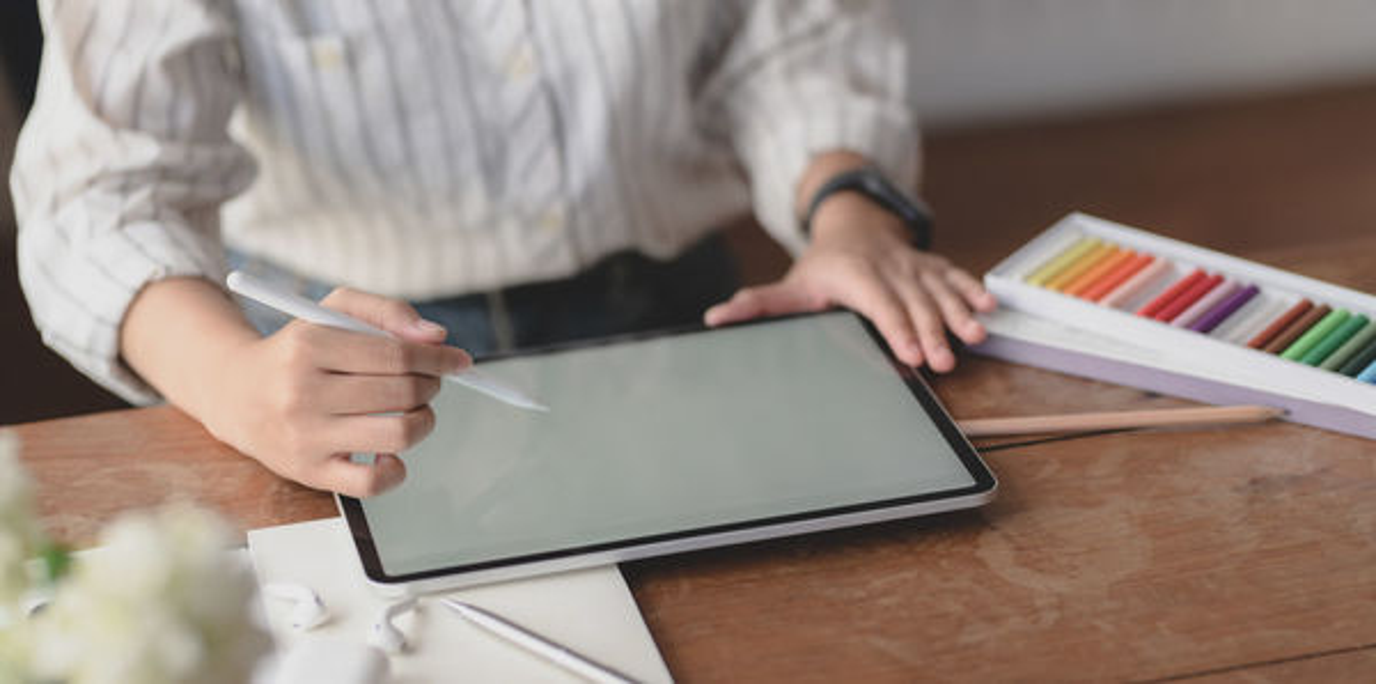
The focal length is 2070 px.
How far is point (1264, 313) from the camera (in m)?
0.93
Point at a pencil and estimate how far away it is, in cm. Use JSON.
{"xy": [1118, 421], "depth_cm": 88.6}
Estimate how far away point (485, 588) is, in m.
0.80
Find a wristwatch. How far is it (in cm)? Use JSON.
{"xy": [879, 198], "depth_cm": 110.2}
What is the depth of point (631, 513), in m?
0.82
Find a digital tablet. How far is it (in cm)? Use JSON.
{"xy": [666, 455], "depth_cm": 85.7}
